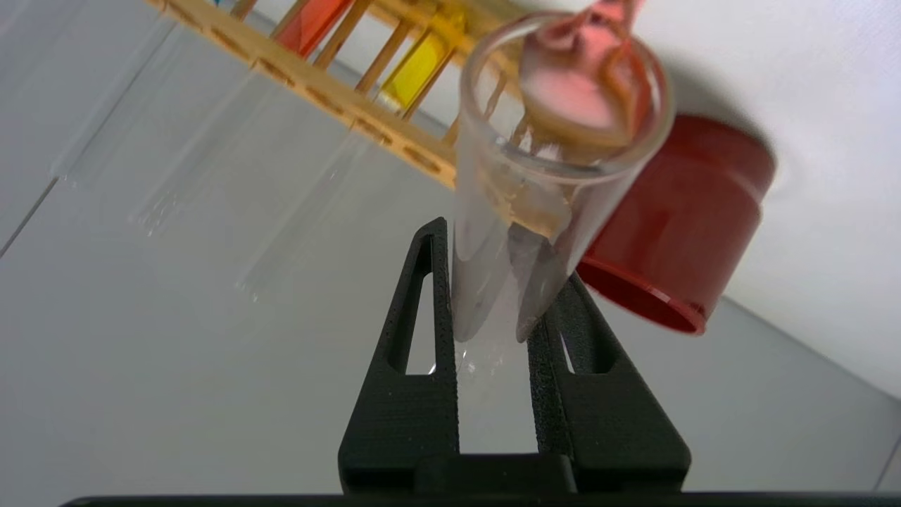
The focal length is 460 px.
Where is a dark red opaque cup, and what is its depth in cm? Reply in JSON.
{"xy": [662, 258], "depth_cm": 20.3}
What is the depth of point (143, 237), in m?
0.43
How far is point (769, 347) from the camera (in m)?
0.43
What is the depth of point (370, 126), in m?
0.23
